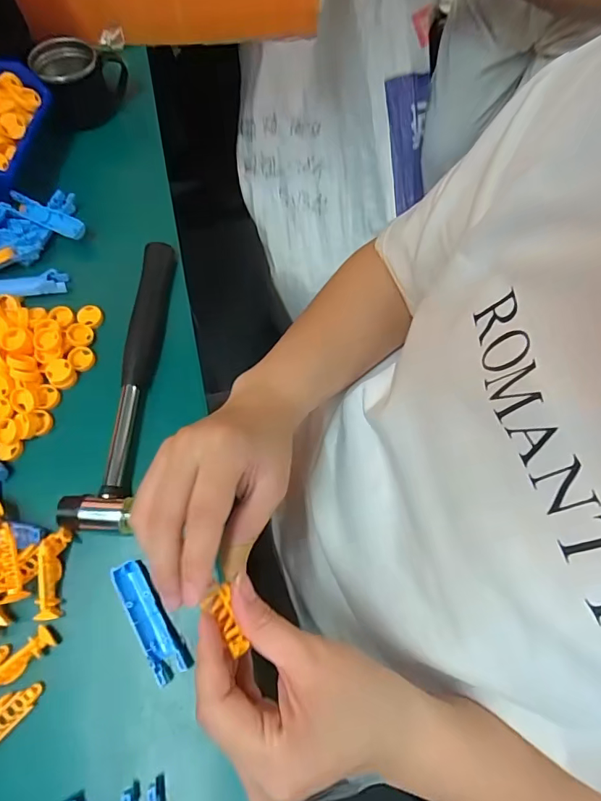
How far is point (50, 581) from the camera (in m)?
0.298
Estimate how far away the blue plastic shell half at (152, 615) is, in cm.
30.3
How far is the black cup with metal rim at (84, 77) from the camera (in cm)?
45.9
